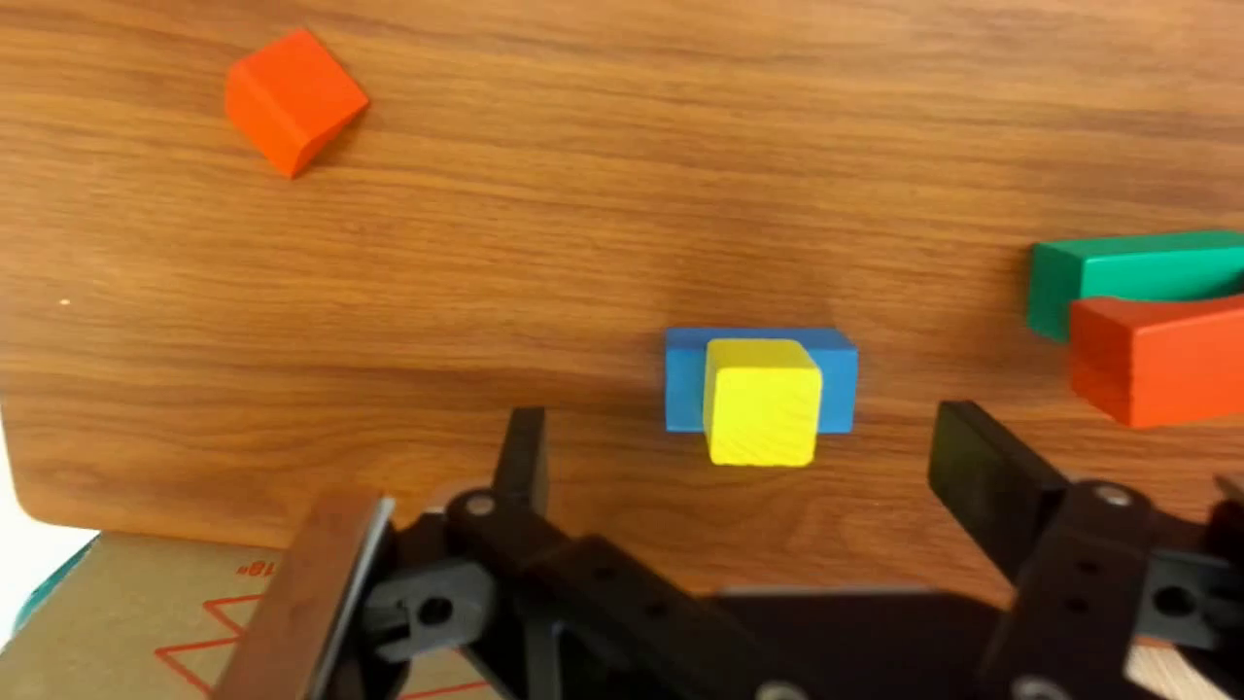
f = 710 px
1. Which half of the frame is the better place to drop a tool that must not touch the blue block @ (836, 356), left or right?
left
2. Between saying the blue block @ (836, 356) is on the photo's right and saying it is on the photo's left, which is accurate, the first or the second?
the first
